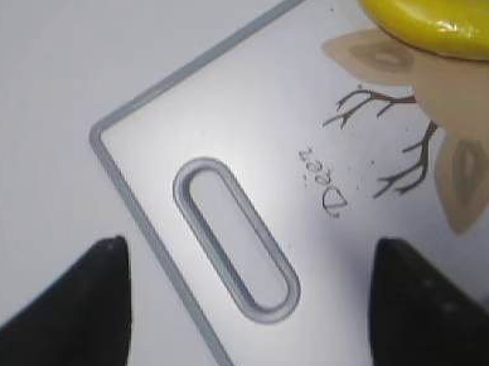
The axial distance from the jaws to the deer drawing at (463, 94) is 0.252 m.
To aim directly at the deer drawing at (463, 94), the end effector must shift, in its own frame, down.
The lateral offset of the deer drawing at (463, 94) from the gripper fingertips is 0.131 m to the right.
